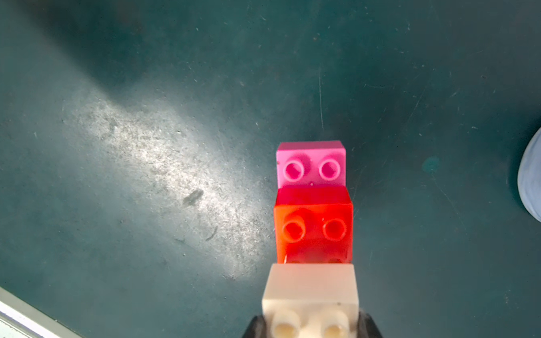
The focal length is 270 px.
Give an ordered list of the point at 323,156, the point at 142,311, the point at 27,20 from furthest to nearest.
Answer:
the point at 142,311, the point at 27,20, the point at 323,156

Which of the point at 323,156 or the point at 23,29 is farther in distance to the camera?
the point at 23,29

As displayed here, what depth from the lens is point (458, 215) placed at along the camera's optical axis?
0.731 ft

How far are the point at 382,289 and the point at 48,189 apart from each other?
0.311m

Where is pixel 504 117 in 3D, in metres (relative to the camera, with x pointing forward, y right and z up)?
(0.201, 0.192, 0.040)

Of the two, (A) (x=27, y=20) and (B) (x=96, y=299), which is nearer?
(A) (x=27, y=20)

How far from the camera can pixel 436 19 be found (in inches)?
7.57

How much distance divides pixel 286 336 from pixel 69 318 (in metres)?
0.300

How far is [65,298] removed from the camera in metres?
0.278

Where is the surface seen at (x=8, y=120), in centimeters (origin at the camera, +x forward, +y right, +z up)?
(24.2, -20.6, 3.5)

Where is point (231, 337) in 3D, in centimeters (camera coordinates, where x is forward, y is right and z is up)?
(27.4, -3.8, -16.0)

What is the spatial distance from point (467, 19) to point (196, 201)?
25.5 centimetres

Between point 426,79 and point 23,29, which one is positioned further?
point 23,29

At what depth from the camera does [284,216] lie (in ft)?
0.360

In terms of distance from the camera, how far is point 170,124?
0.230 meters

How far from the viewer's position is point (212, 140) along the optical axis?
0.230 meters

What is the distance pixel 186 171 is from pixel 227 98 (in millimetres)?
67

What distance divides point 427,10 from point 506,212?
17.7cm

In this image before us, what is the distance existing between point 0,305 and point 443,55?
446 mm

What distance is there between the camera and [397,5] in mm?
193

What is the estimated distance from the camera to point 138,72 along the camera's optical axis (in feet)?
0.733

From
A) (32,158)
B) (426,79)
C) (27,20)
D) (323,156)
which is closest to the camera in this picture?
(323,156)

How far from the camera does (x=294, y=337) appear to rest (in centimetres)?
7.9
